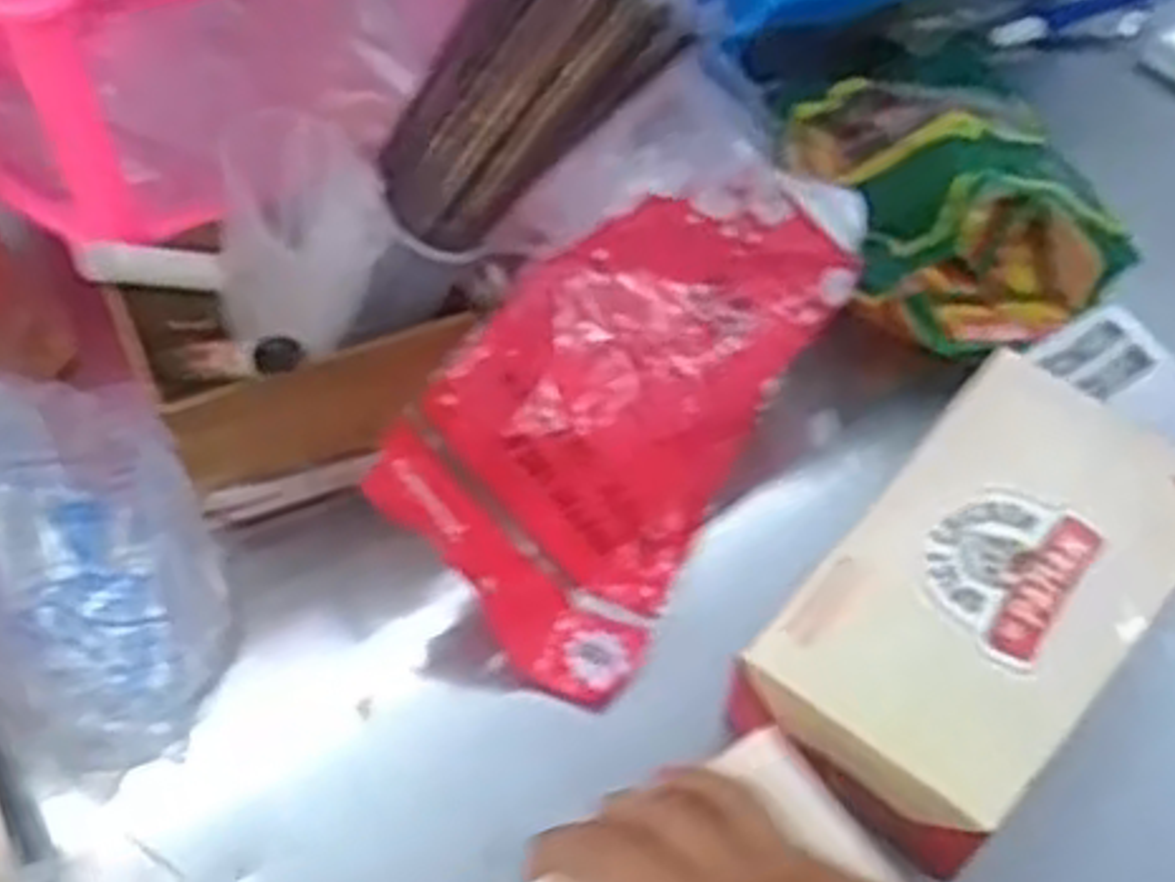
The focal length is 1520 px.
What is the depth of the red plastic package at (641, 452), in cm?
60.4
